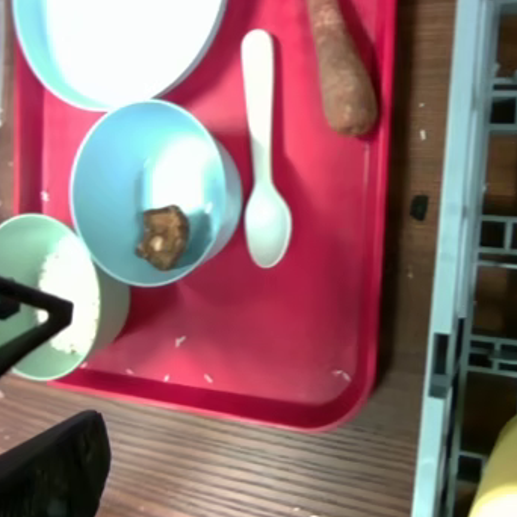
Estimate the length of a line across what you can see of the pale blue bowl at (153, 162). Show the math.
True size ≈ 11.3 cm
Opposite edges: (101, 120), (199, 263)
Apparent size = √((199 - 101)² + (263 - 120)²) = 173 px
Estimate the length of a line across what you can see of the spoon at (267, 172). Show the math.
True size ≈ 15.8 cm
Opposite edges: (264, 30), (269, 266)
Apparent size = √((269 - 264)² + (266 - 30)²) = 236 px
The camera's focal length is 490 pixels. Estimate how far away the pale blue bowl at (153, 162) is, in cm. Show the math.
Distance from the camera = focal length · true size / apparent size = 490 · 11.3 / 173 = 32.0 cm
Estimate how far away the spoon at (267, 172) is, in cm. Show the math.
Distance from the camera = focal length · true size / apparent size = 490 · 15.8 / 236 = 32.8 cm
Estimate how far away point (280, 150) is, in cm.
33.3
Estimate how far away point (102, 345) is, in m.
0.351
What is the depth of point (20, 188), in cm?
38.7
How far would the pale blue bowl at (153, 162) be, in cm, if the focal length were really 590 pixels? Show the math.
Distance from the camera = focal length · true size / apparent size = 590 · 11.3 / 173 = 38.5 cm
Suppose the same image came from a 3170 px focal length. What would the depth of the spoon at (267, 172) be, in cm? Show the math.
Distance from the camera = focal length · true size / apparent size = 3170 · 15.8 / 236 = 212.2 cm
